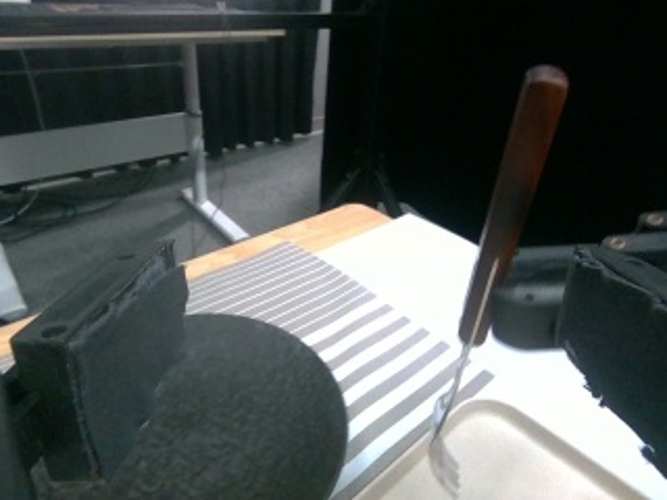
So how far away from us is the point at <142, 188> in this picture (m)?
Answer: roughly 2.014 m
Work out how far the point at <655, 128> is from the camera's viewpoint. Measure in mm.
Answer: roughly 829 mm
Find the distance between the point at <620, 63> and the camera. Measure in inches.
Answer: roughly 33.6 in
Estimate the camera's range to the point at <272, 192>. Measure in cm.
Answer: roughly 209.2 cm
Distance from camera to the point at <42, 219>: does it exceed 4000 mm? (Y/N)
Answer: N
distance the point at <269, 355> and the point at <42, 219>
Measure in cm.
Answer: roughly 172.9 cm
